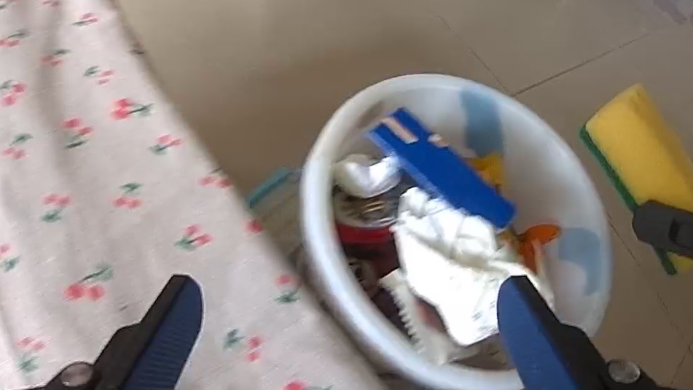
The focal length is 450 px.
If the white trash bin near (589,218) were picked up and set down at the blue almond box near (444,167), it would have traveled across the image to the left.
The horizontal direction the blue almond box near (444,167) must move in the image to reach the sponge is right.
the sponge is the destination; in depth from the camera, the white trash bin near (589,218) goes closer
